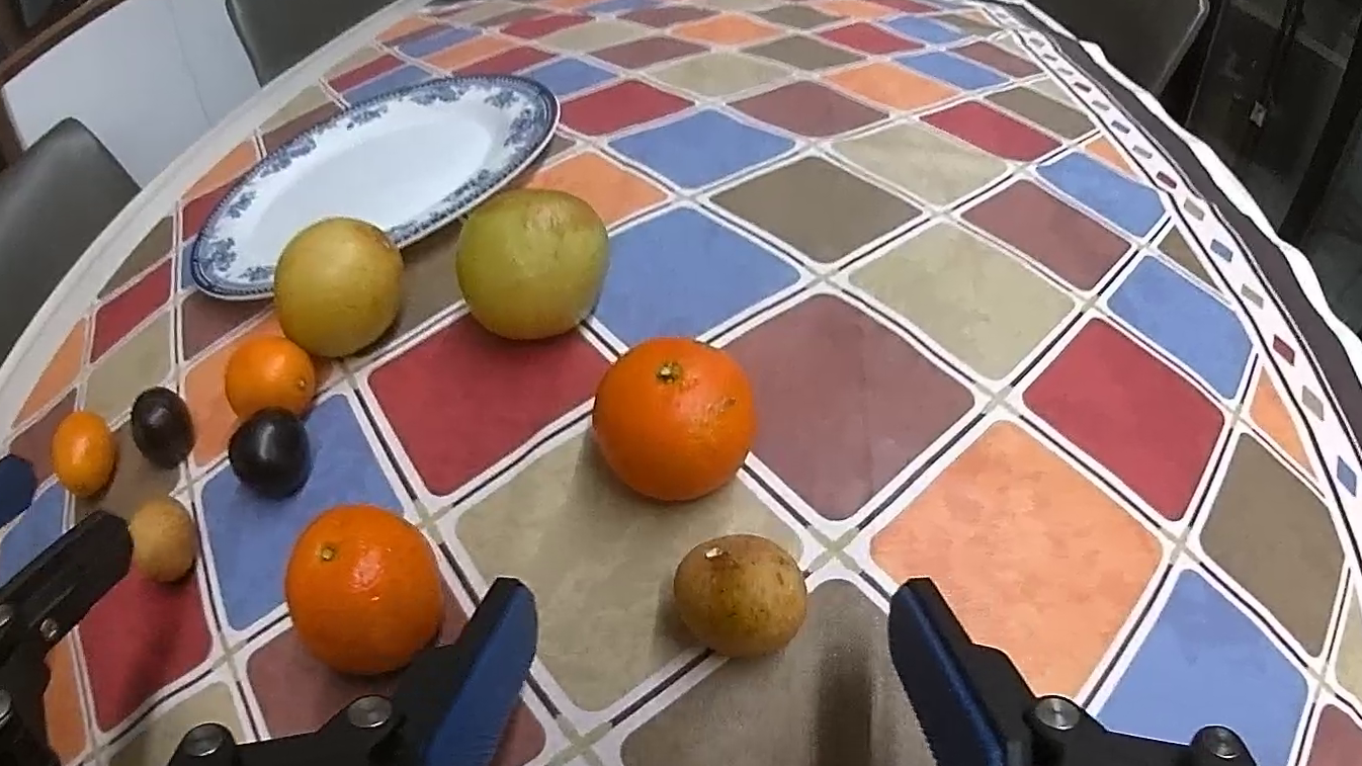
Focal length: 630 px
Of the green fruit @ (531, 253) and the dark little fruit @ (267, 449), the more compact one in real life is the dark little fruit.
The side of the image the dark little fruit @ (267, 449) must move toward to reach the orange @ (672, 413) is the right.
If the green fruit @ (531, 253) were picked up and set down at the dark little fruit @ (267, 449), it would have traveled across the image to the left.
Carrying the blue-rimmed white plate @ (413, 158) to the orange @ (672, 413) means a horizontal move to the right in the frame.
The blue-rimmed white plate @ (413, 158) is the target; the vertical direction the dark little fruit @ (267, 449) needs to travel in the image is up.
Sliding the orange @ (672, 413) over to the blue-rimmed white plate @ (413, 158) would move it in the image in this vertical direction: up.
